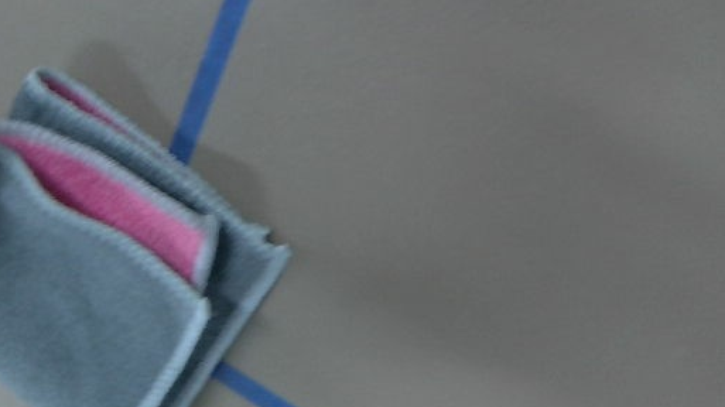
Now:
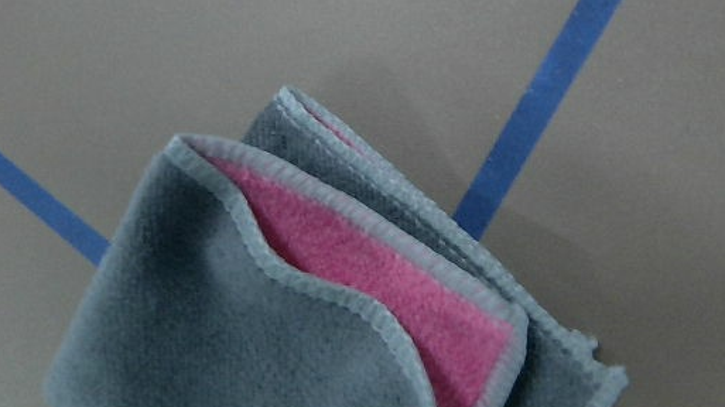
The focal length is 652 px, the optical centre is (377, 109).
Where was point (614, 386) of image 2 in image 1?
[281, 257]
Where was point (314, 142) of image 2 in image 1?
[60, 110]
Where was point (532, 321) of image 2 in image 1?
[222, 223]
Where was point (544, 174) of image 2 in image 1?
[223, 116]
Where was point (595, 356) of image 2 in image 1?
[268, 239]
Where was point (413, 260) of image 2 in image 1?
[137, 192]
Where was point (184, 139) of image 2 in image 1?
out of view
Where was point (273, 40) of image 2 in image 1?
[23, 28]
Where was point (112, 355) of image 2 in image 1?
out of view
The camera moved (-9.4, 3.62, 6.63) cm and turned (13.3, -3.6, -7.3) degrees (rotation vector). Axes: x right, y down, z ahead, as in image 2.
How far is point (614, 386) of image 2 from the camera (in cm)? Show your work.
Same point in image 1: (281, 257)
Lens distortion: small
Without the rotation = (281, 257) rotated by (-13.3, 3.6, 7.3) degrees = (287, 413)
Disparity in x = 287 − 614 = -327 px
Pixels from centre = 287 − 377 = -90 px
Depth = (focal length × move right − pixels from centre × move ahead) ÷ disparity = (652 × (-9.4) − (-90) × 6.63) ÷ (-327) = (-6128.8 − (-596.7)) ÷ (-327) = -5532.1 ÷ (-327) = 16.9 cm
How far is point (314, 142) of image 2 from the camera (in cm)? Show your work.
Same point in image 1: (60, 110)
Lens distortion: small
Without the rotation = (60, 110) rotated by (-13.3, 3.6, 7.3) degrees = (96, 224)
Disparity in x = 96 − 314 = -218 px
Pixels from centre = 96 − 377 = -281 px
Depth = (focal length × move right − pixels from centre × move ahead) ÷ disparity = (652 × (-9.4) − (-281) × 6.63) ÷ (-218) = (-6128.8 − (-1863.03)) ÷ (-218) = -4265.77 ÷ (-218) = 19.6 cm
